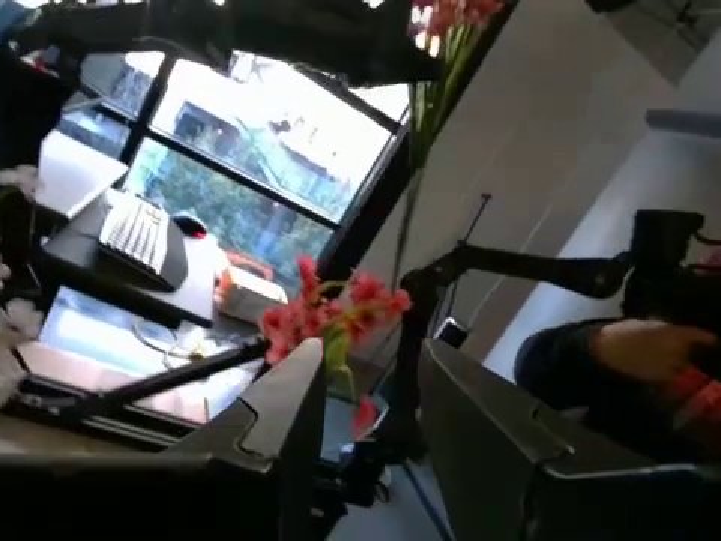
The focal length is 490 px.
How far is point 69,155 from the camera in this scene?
43.44 inches

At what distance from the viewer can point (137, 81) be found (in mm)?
2597

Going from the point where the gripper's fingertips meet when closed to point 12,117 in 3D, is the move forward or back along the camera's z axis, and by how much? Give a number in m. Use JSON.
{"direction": "forward", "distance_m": 0.387}

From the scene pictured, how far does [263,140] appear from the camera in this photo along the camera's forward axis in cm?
291.9

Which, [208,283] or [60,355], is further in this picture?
[208,283]

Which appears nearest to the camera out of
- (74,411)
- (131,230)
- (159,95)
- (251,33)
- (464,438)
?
(464,438)

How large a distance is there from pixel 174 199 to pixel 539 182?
234.0 centimetres

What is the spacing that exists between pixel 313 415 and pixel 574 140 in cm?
355.2

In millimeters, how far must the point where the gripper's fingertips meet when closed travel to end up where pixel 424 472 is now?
3447

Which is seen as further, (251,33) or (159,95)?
(159,95)

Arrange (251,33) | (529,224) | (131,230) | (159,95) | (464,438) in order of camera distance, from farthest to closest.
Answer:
1. (529,224)
2. (159,95)
3. (131,230)
4. (251,33)
5. (464,438)

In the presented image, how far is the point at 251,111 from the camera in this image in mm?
2839

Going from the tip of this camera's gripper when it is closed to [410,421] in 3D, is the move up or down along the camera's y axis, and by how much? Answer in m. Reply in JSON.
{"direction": "down", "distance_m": 0.233}

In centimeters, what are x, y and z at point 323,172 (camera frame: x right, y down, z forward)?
(-24.4, -62.5, 309.8)

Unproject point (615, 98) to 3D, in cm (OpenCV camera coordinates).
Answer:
(159.7, -108.7, 322.1)

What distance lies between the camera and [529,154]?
3.23 m

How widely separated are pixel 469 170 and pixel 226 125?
1542mm

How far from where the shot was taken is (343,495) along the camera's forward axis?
0.83 m

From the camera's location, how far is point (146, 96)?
2.63 metres

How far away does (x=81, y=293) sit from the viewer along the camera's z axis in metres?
0.87

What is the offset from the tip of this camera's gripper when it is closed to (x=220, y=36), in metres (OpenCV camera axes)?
(-0.119, -0.216, 0.289)

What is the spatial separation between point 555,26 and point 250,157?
1986 millimetres

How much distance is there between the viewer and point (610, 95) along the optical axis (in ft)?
10.54

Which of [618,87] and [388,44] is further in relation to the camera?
[618,87]

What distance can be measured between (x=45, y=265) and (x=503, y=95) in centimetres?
285.2

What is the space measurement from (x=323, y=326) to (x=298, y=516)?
0.37m

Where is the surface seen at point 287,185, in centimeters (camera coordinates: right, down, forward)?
(-46.8, -53.5, 305.2)
